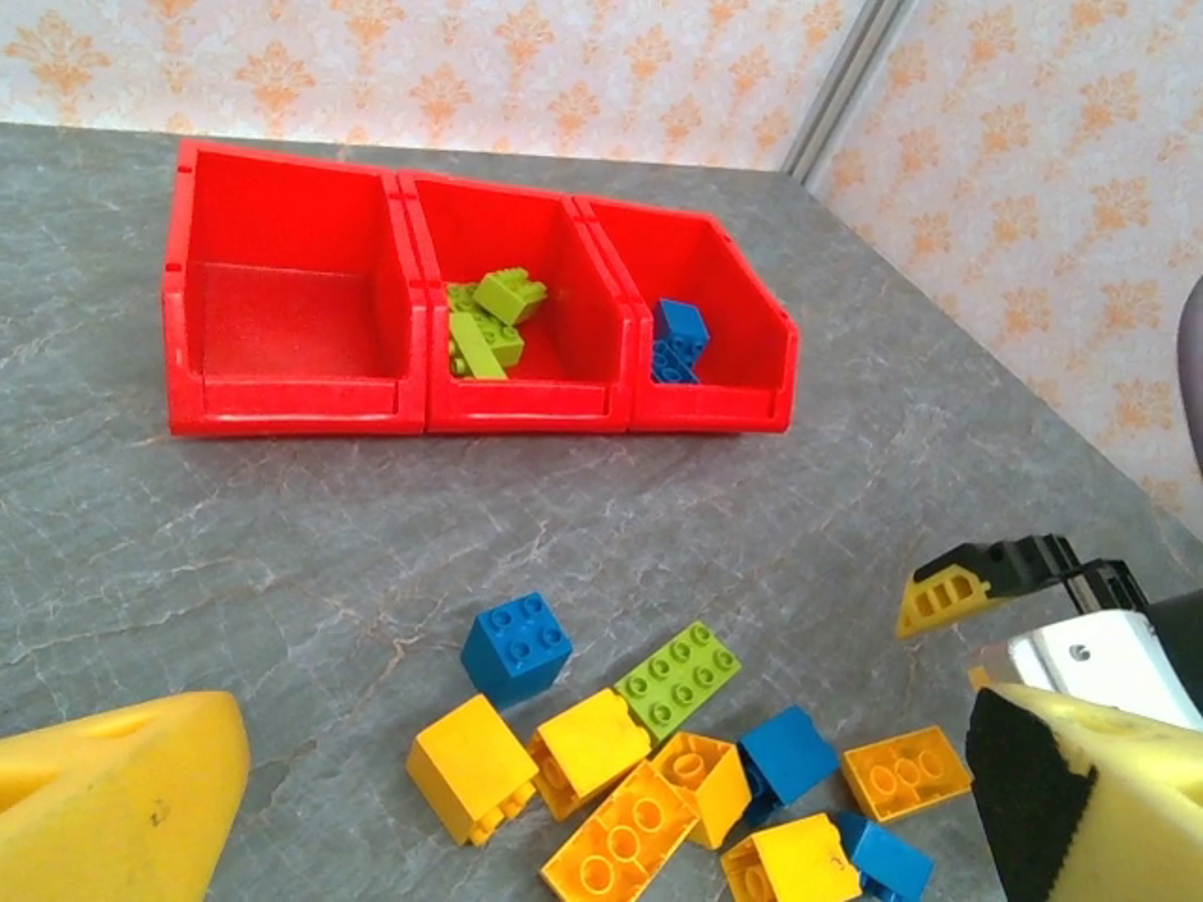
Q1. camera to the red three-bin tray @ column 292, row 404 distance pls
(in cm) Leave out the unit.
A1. 36.3

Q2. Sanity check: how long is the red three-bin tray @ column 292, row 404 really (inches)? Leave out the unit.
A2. 14.2

